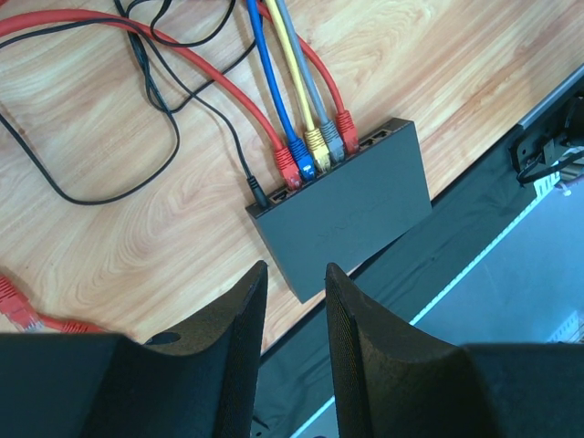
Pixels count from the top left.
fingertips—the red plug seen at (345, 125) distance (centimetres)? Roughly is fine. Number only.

17

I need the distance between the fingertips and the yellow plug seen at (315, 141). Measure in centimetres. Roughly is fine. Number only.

15

